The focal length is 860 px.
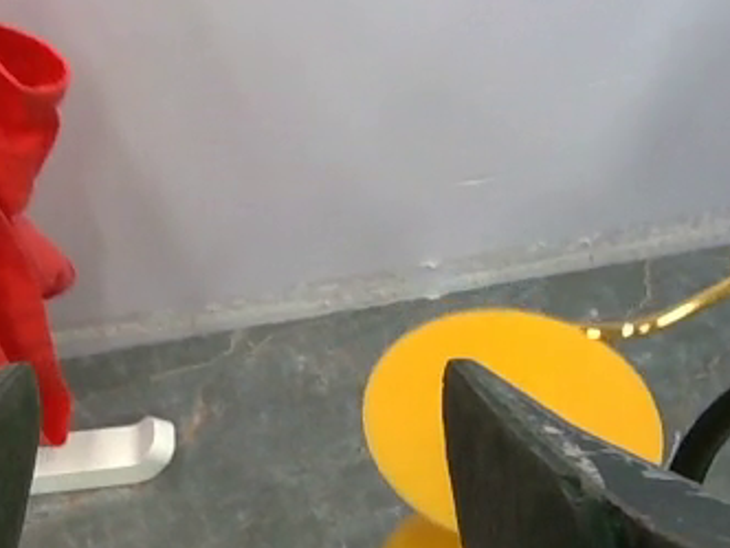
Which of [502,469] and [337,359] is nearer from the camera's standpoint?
[502,469]

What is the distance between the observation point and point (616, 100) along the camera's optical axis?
22.08 inches

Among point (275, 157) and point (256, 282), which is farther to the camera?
point (256, 282)

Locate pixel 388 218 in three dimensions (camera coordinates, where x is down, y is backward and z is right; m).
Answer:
(-0.036, -0.572, 0.014)

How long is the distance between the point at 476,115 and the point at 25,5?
27.0 centimetres

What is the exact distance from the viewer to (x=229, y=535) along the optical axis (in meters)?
0.478

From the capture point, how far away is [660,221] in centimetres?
65.2

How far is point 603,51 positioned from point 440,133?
106mm

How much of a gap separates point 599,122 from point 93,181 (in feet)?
1.048

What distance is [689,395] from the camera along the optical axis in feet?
1.861

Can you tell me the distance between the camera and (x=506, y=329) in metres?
0.250

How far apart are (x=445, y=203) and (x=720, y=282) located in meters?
0.212

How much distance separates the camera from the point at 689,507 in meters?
0.089

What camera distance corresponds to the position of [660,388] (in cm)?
56.9

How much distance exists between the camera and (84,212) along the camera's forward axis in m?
0.507

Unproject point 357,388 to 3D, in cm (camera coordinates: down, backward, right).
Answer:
(7.4, -56.0, -0.6)

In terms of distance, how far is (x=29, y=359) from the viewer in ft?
1.265

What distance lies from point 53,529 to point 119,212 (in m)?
0.191

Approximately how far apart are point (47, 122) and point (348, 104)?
22.2 cm

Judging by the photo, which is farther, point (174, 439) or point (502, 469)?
point (174, 439)

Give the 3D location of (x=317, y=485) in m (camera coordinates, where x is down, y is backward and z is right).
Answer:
(0.124, -0.505, -0.029)

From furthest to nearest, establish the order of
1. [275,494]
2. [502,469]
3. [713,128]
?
[713,128]
[275,494]
[502,469]

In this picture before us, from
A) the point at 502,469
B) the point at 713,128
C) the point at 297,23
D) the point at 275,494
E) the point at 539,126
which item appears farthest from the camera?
the point at 713,128
